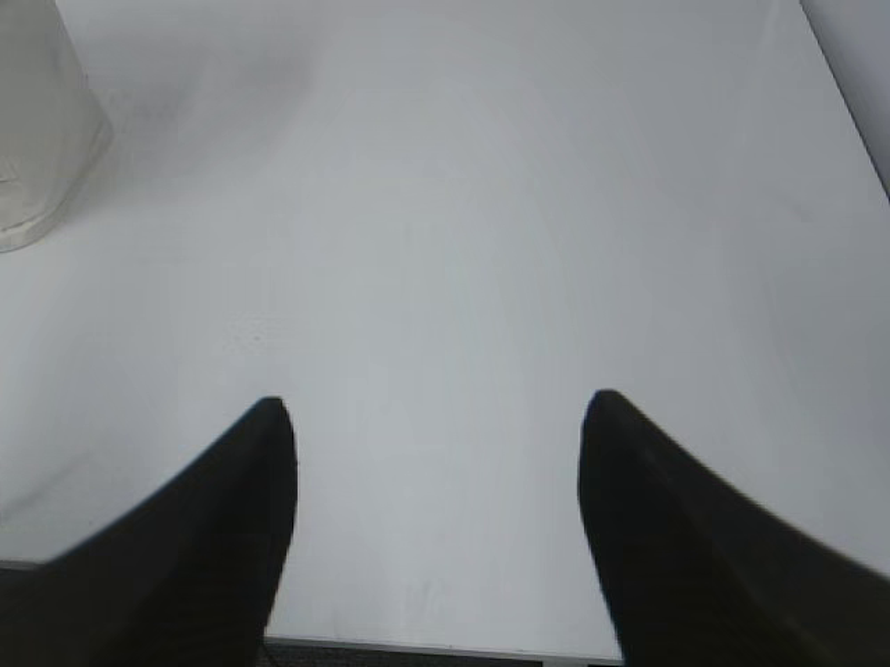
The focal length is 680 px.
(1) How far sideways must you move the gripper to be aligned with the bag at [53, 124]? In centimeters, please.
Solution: left by 21.9
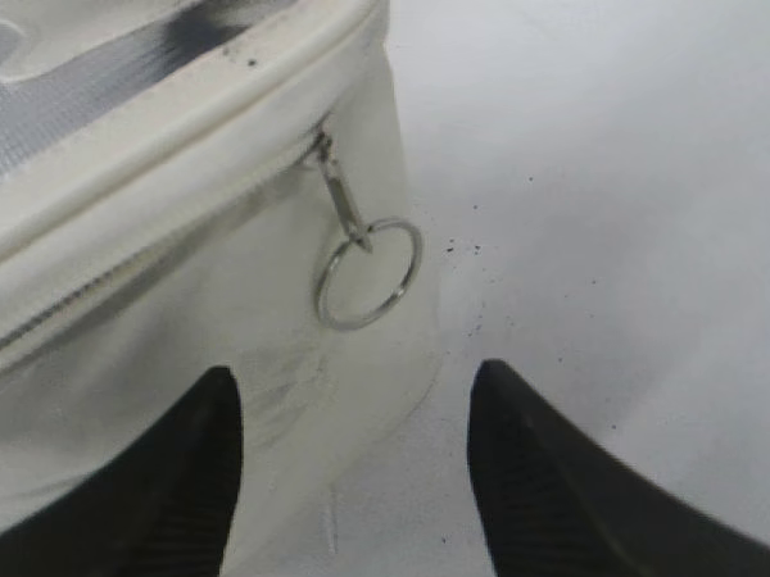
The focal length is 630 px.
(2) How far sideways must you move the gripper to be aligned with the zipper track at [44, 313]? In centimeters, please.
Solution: left by 5.6
